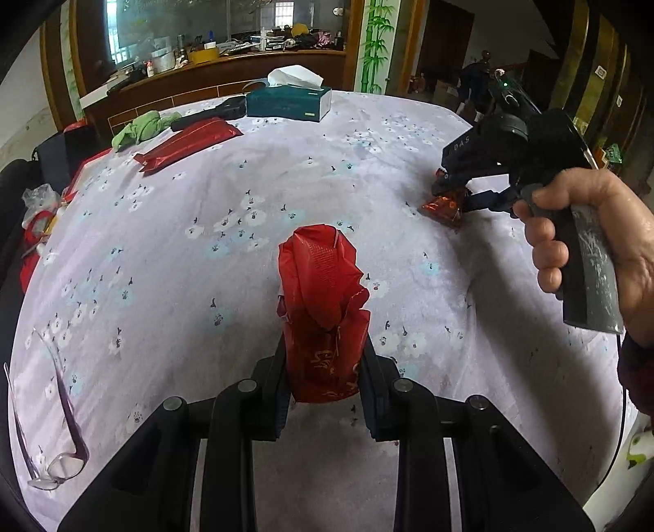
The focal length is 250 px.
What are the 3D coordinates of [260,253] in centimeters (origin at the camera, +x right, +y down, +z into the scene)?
(-5.6, -1.6, 21.2)

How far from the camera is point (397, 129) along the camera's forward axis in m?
0.405

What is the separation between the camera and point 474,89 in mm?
2007

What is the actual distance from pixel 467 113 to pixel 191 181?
3521 mm

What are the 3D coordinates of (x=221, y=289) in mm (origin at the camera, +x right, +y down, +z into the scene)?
(-84, 13, 190)

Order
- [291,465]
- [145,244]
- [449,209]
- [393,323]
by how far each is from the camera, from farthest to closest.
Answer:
[449,209] → [145,244] → [393,323] → [291,465]

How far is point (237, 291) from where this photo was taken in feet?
0.622

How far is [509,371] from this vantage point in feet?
0.520

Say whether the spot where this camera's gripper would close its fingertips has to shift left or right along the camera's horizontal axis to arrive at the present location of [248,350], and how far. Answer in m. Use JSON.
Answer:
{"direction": "left", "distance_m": 0.054}

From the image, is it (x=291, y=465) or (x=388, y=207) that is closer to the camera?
(x=291, y=465)

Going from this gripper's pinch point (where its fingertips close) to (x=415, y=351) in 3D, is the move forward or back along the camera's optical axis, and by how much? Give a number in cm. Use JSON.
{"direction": "forward", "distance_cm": 4.0}

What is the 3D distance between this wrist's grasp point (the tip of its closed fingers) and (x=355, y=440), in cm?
7.4

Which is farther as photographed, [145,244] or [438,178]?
[438,178]

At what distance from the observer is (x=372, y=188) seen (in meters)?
0.278

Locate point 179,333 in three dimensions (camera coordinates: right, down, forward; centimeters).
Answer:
(-11.2, 4.7, 16.4)

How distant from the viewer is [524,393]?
0.477 feet

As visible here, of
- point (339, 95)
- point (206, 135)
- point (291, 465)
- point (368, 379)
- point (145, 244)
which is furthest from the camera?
point (339, 95)

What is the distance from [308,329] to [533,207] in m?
0.174

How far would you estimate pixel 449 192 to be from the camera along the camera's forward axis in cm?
24.2

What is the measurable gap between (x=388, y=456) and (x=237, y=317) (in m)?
0.145

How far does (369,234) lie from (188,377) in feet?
0.647

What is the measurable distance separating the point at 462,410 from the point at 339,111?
0.523 metres

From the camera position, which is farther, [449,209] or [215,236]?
[449,209]

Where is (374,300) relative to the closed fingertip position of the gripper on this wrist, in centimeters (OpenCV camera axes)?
(3.8, -1.3, 6.4)

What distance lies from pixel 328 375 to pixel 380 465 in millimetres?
93

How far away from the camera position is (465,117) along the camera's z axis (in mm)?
2456

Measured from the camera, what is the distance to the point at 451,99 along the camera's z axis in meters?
2.524
